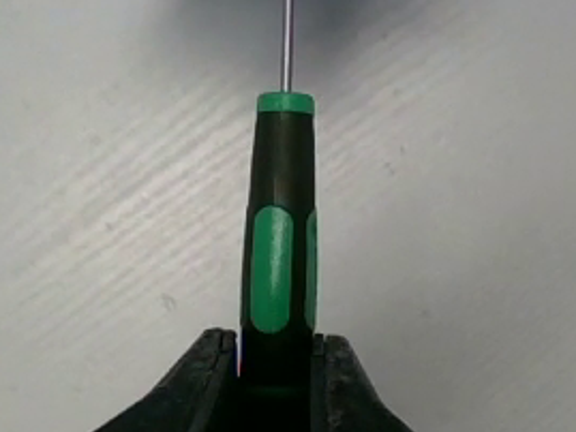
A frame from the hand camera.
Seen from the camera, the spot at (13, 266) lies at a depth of 28.8 cm.
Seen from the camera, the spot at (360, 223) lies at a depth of 29.0 cm.
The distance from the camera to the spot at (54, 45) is 29.2 cm.
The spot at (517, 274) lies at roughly 29.0 cm from the camera.
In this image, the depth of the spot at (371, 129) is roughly 29.1 cm.
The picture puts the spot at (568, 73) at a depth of 29.3 cm.
